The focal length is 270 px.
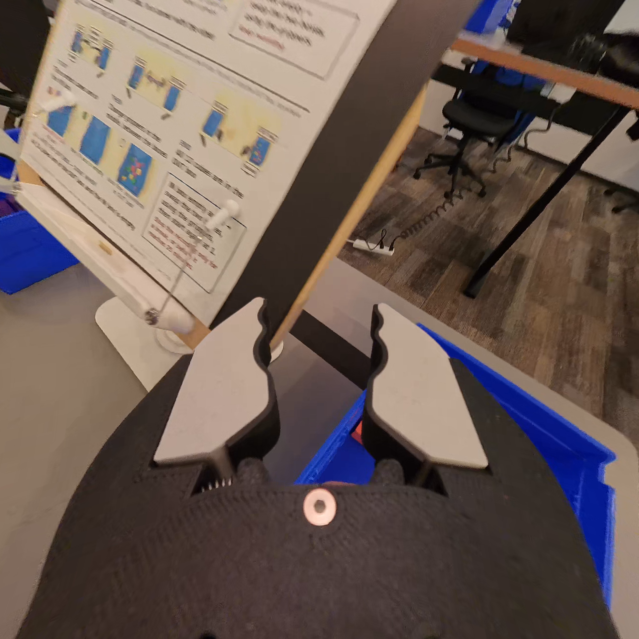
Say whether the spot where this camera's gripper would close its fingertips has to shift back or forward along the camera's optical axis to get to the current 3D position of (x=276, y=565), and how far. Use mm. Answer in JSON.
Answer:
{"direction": "back", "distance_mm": 102}

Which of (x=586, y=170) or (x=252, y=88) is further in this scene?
(x=586, y=170)

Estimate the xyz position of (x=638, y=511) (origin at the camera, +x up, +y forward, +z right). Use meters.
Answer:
(-0.228, 0.319, 0.379)

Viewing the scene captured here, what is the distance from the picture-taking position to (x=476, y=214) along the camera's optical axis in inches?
90.13

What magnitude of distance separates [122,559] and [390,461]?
0.052m

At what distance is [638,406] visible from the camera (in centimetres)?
138.3

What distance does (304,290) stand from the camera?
165 millimetres

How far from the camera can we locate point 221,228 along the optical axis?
0.183 m

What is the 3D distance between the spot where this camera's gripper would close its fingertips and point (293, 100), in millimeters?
126

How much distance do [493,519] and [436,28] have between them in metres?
0.205

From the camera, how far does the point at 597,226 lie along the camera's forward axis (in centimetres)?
247.2

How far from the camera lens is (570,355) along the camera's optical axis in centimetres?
151.9

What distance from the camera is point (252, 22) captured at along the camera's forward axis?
0.556 feet

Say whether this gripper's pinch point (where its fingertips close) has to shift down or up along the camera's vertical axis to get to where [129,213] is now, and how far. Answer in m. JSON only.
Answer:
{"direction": "up", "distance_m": 0.076}

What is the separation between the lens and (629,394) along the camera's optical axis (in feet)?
4.647

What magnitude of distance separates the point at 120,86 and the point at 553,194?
5.856 ft

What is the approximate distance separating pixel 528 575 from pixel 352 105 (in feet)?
0.632

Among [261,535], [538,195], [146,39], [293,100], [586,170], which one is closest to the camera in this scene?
[261,535]

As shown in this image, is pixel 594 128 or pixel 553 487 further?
pixel 594 128

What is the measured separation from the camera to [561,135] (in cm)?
303.7

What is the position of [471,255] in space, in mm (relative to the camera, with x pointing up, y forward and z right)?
(463, 1936, 1095)

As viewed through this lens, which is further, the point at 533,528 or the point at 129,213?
the point at 129,213

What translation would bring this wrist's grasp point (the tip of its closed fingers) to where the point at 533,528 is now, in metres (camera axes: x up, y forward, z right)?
(-0.047, -0.094, 0.040)

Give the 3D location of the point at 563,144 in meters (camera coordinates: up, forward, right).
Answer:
(2.007, 3.071, 2.800)

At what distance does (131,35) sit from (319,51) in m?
0.163

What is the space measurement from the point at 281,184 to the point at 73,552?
173 millimetres

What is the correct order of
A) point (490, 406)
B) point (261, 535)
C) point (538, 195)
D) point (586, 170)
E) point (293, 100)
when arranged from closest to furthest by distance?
point (261, 535) → point (490, 406) → point (293, 100) → point (538, 195) → point (586, 170)
